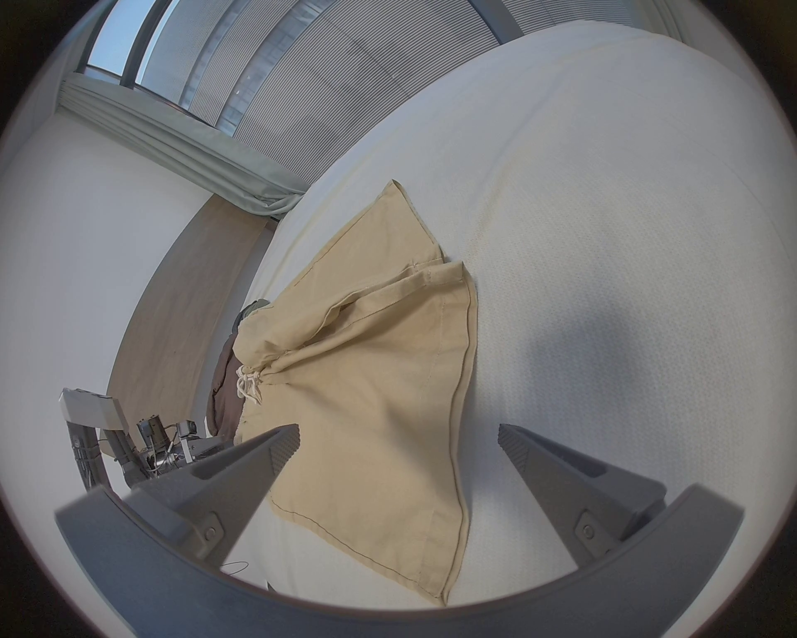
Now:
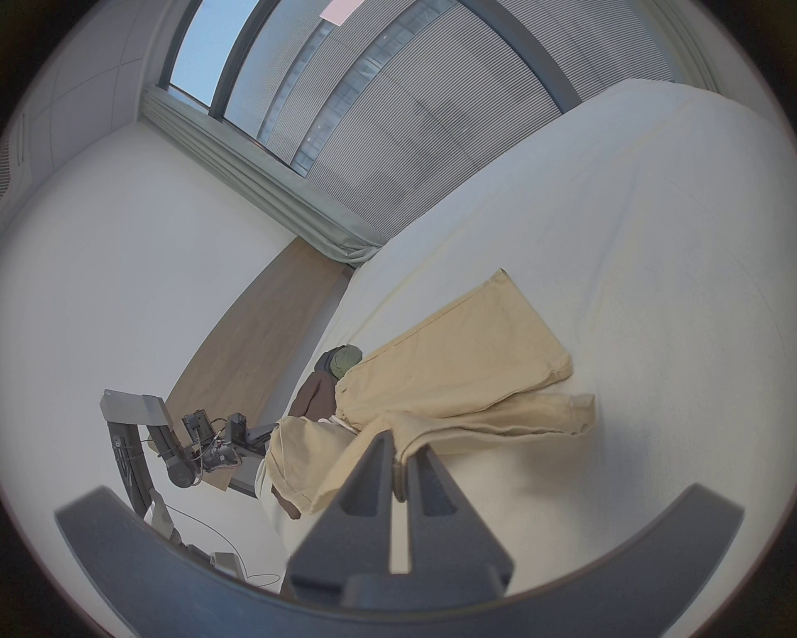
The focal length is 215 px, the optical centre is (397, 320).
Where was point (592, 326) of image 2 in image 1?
[487, 217]
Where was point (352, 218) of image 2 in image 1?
[270, 166]
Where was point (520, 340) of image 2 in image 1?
[399, 252]
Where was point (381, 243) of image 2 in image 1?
[304, 189]
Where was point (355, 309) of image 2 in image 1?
[273, 261]
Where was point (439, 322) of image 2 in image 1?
[330, 252]
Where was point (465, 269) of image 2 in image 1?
[363, 193]
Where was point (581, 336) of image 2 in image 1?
[471, 231]
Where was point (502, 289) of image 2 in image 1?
[391, 201]
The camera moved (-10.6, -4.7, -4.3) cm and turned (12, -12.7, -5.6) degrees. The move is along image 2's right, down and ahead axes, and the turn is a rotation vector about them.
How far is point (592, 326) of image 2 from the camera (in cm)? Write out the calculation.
In image 1: (487, 217)
Lens distortion: too large to triangulate
Estimated depth ≈ 18.5 cm
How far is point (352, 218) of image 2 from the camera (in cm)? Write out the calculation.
In image 1: (270, 166)
Lens distortion: too large to triangulate
Estimated depth ≈ 122.6 cm
